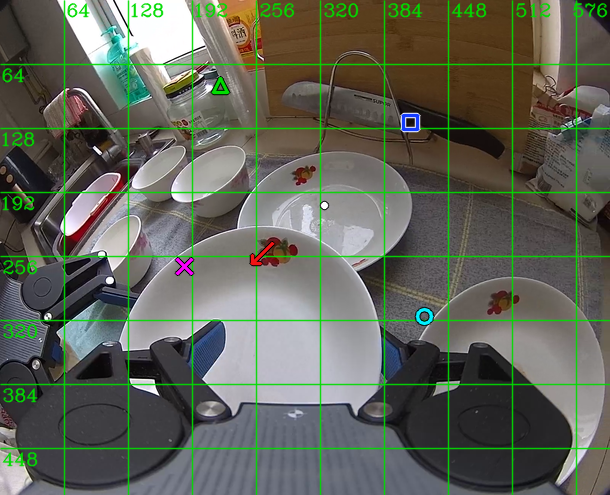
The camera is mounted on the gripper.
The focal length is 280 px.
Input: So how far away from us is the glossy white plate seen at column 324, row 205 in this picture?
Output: 31.9 cm.
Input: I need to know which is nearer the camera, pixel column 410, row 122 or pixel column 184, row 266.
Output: Pixel column 184, row 266.
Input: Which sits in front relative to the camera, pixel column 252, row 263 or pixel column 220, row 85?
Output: Pixel column 252, row 263.
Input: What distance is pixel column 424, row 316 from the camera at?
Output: 22.1 cm.
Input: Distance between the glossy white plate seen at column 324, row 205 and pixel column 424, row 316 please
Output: 16.5 cm.
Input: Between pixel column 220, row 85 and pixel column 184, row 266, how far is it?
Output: 46.9 cm.
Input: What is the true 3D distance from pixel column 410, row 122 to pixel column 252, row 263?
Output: 24.4 cm.
